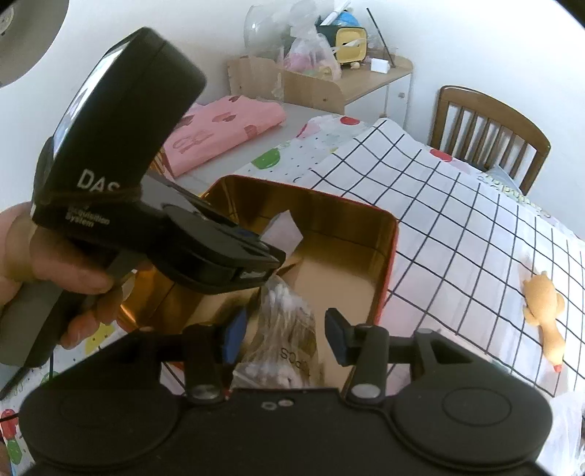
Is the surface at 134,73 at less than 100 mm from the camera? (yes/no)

yes

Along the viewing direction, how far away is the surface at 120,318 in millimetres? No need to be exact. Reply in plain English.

Looks like 178 mm.

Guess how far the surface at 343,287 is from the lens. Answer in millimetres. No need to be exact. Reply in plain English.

The depth is 256 mm.

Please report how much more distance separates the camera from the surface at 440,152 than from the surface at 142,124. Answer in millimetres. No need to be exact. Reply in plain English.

Just about 340 mm.

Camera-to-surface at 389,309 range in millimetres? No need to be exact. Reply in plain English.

The camera is 238 mm from the surface at 389,309.

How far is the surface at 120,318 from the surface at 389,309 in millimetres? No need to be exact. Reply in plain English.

Somewhere around 234 mm.

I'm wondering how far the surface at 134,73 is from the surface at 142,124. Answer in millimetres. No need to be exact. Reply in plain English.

I get 19 mm.

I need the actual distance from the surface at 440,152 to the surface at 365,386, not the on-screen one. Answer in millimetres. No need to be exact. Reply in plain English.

About 489 mm.

